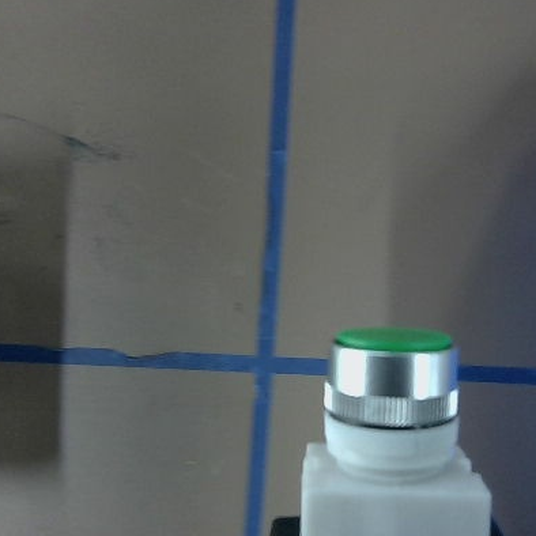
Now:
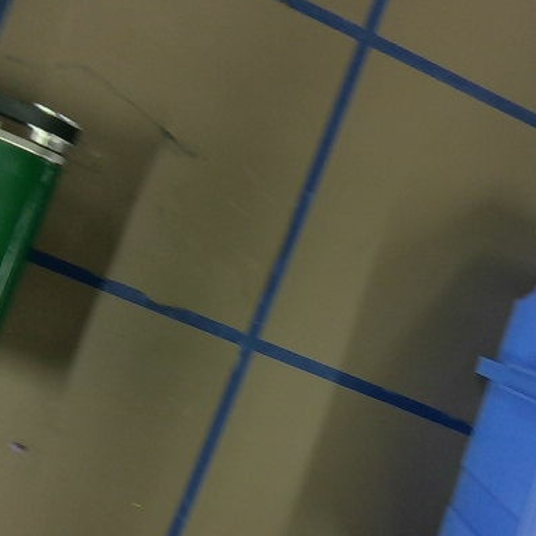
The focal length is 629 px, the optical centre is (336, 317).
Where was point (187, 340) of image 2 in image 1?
[189, 389]
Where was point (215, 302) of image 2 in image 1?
[206, 331]
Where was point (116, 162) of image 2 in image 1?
[18, 200]
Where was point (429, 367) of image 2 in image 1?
[501, 321]
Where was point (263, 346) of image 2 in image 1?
[282, 364]
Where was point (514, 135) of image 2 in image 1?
out of view
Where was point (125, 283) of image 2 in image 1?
[89, 345]
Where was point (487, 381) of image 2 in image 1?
out of view
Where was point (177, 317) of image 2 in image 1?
[167, 365]
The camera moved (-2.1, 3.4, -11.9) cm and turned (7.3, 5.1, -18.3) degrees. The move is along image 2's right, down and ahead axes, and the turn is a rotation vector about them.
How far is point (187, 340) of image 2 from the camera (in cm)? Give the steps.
Match in image 1: (189, 389)
Lens distortion: small
Corrected for the turn = (189, 389) rotated by (-7.3, -5.1, 18.3) degrees = (97, 412)
Parallax in x = 97 − 187 = -90 px
Pixels from centre = 97 − 336 = -239 px
Depth = (focal length × move right − pixels from centre × move ahead) ÷ parallax = (629 × (-2.1) − (-239) × (-11.9)) ÷ (-90) = (-1320.9 − 2844.1) ÷ (-90) = -4165 ÷ (-90) = 46.3 cm
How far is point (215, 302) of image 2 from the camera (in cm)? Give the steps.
Match in image 1: (206, 331)
Lens distortion: small
Corrected for the turn = (206, 331) rotated by (-7.3, -5.1, 18.3) degrees = (135, 360)
Parallax in x = 135 − 215 = -80 px
Pixels from centre = 135 − 336 = -201 px
Depth = (focal length × move right − pixels from centre × move ahead) ÷ parallax = (629 × (-2.1) − (-201) × (-11.9)) ÷ (-80) = (-1320.9 − 2391.9) ÷ (-80) = -3712.8 ÷ (-80) = 46.4 cm
